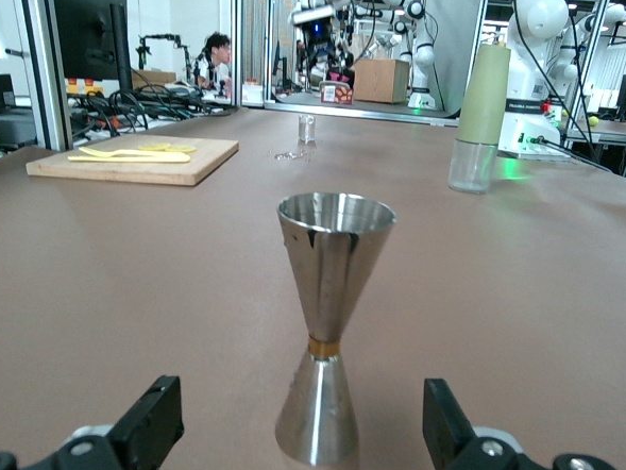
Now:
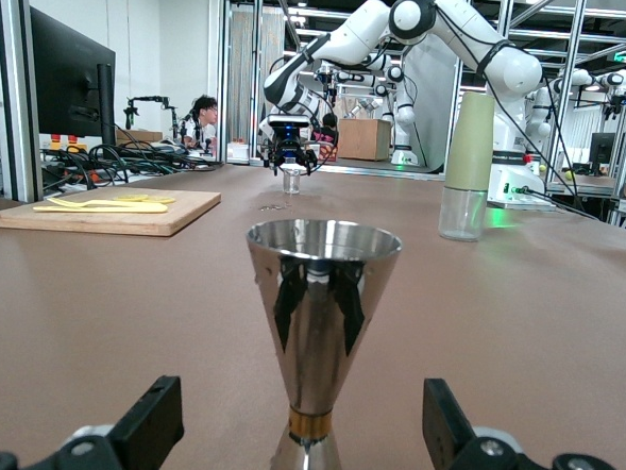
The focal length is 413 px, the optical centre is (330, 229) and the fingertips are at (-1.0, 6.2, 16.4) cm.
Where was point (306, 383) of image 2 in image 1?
[321, 321]
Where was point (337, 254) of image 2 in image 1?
[346, 222]
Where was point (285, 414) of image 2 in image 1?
[304, 341]
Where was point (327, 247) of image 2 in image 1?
[339, 215]
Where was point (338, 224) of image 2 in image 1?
[348, 197]
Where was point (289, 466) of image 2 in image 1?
[308, 377]
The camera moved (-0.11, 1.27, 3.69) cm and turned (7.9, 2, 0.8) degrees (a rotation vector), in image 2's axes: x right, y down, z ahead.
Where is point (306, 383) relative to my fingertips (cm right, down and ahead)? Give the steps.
In image 1: (321, 321)
Lens distortion: small
Without the rotation = (321, 321) rotated by (-7.9, -2, -0.8) degrees = (308, 383)
Shift in x = 308 - 306 = 2 px, too small to triangulate
Depth ~ 13.4 cm
Right of the camera = (x - centre x) * depth / focal length = (306 - 330) * 13.4 / 413 = -0.8 cm
Down from the camera = (y - centre y) * depth / focal length = (383 - 229) * 13.4 / 413 = 5.0 cm
Offset = (right, down, depth) - fingertips = (-0.8, 5.0, 13.4) - (-1.0, 6.2, 16.4) = (0.2, -1.2, -3.0) cm
Between the fingers? maybe
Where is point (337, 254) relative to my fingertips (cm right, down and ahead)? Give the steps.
In image 1: (346, 222)
Lens distortion: small
Without the rotation = (346, 222) rotated by (-7.9, -2, -0.8) degrees = (332, 279)
Shift in y = 279 - 254 = 25 px
Pixels from centre = 279 - 229 = 50 px
Depth = (focal length * move down - pixels from centre * move ahead) / shift = (413 * 1.27 - 50 * 3.69) / 25 = (524.51 - 184.5) / 25 = 340.01 / 25 = 13.6 cm
Right of the camera = (x - centre x) * depth / focal length = (337 - 330) * 13.6 / 413 = 0.2 cm
Down from the camera = (y - centre y) * depth / focal length = (254 - 229) * 13.6 / 413 = 0.8 cm
Offset = (right, down, depth) - fingertips = (0.2, 0.8, 13.6) - (-1.0, 6.2, 16.4) = (1.2, -5.4, -2.8) cm
Between the fingers? no
